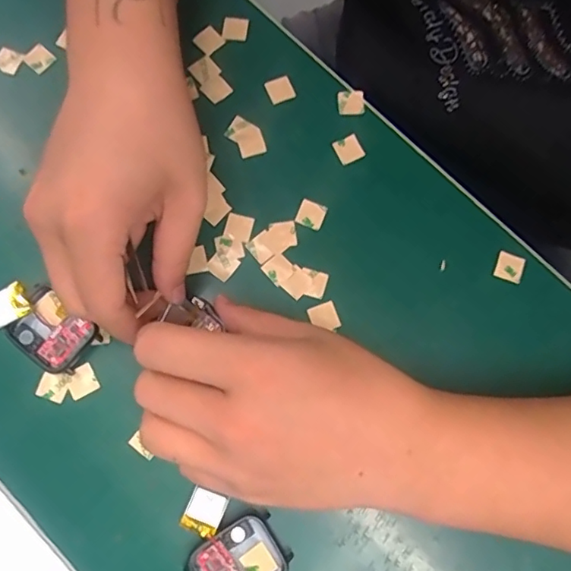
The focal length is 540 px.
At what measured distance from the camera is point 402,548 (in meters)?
0.280

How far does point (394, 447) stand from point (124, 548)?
15.4 cm

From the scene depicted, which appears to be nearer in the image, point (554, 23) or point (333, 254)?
point (554, 23)

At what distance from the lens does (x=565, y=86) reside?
0.277 m

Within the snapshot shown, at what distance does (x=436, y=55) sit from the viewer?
1.169ft

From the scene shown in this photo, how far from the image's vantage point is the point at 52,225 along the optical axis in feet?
0.747

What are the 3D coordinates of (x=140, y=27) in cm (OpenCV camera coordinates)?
(-6.7, -11.9, 25.0)

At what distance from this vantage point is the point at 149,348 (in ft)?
0.733

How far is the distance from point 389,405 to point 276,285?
10.5 centimetres

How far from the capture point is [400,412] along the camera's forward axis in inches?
9.13

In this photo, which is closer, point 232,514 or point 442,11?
point 232,514

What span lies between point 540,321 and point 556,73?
13.1 centimetres

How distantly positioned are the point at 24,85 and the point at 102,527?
26.3 centimetres

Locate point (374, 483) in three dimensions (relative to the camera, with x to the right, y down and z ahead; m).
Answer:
(0.039, 0.085, 0.234)

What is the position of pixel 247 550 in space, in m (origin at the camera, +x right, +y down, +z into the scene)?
(-0.019, 0.134, 0.273)

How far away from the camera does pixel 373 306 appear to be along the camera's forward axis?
1.011 ft

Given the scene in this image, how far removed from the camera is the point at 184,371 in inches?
8.77

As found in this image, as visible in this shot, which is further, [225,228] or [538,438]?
[225,228]

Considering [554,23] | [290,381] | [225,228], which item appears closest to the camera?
[290,381]

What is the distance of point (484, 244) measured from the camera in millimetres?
319

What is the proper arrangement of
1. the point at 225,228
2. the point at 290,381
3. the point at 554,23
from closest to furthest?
1. the point at 290,381
2. the point at 554,23
3. the point at 225,228

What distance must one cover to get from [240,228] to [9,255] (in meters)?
0.130

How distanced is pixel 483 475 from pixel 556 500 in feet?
0.108
